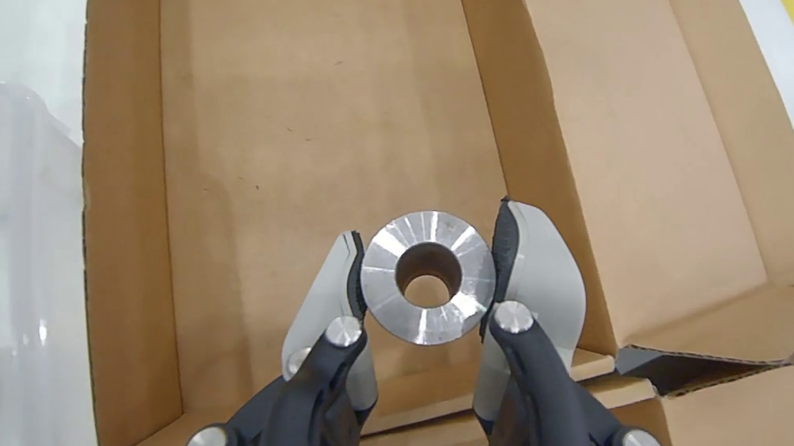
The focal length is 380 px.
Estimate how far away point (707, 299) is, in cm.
21.7
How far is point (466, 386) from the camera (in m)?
0.172
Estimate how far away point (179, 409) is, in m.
0.191
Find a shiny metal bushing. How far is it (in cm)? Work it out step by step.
Position in the image: (435, 244)
Endpoints: (362, 290), (493, 266)
Apparent span = sqrt((493 - 362)^2 + (290 - 266)^2) = 133 px
Real span ≈ 3.9 cm
Distance from the camera = focal length * real span / apparent span = 380 * 3.9 / 133 = 11.1 cm
